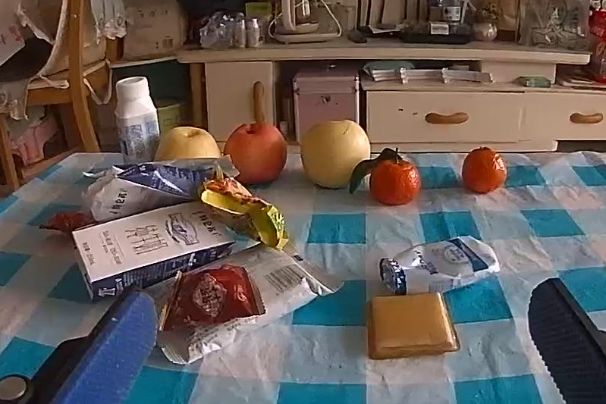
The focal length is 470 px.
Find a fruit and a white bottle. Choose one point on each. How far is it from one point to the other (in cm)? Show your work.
Fruit: at (333, 146), depth ≈ 51.8 cm
White bottle: at (135, 109), depth ≈ 50.4 cm
Difference across the image ≈ 23.5 cm
Depth difference = 51.8 - 50.4 = 1.4 cm
Straight-line distance = √(difference across the image² + depth difference²) = √(23.5² + 1.4²) = 23.5 cm
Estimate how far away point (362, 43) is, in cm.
158.2
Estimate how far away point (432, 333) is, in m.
0.303
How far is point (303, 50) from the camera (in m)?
1.519
